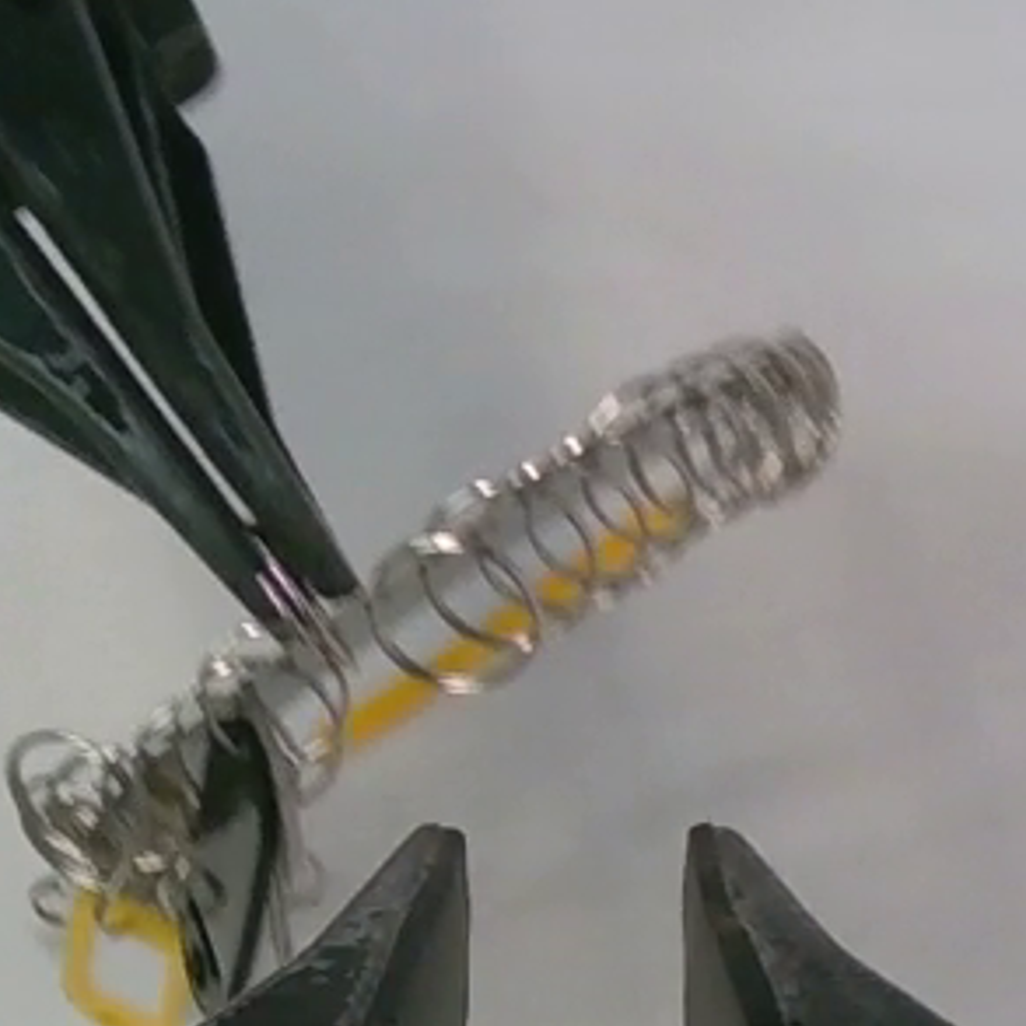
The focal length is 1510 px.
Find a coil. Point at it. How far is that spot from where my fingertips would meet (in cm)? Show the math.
Where the fingertips would meet: pixel (571, 857), depth ≈ 14.9 cm
Coil: pixel (705, 439), depth ≈ 20.3 cm
Ahead = object depth − fingertip depth = 20.3 − 14.9 = 5.4 cm
Right of the fingertips ≈ 1.7 cm
Down from the fingertips ≈ -5.0 cm
Distance = √(ahead² + right² + down²) = √(5.4² + 1.7² + (-5.0)²) = 7.6 cm
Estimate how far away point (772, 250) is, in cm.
45.7
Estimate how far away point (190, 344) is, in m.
0.172
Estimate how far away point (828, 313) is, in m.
0.450
